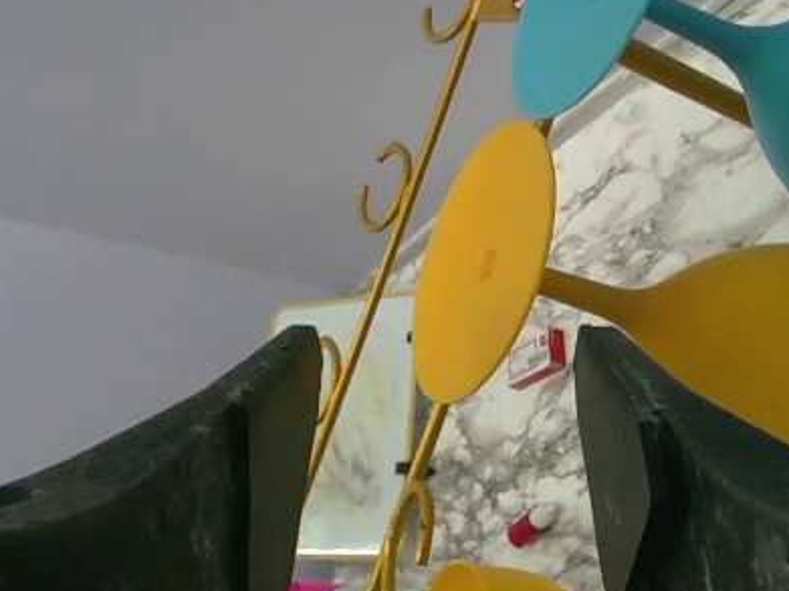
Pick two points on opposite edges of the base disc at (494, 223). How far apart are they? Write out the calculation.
Real span ≈ 7.2 cm
Opposite edges: (447, 402), (521, 123)
Span in the image = sqrt((521 - 447)^2 + (402 - 123)^2) = 289 px
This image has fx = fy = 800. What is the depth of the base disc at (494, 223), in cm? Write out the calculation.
Distance from the camera = focal length * real span / span in the image = 800 * 7.2 / 289 = 19.9 cm
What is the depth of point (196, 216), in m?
1.01
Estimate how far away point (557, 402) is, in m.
0.71
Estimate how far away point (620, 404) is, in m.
0.10
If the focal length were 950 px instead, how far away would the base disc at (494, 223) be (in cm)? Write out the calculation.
Distance from the camera = focal length * real span / span in the image = 950 * 7.2 / 289 = 23.7 cm
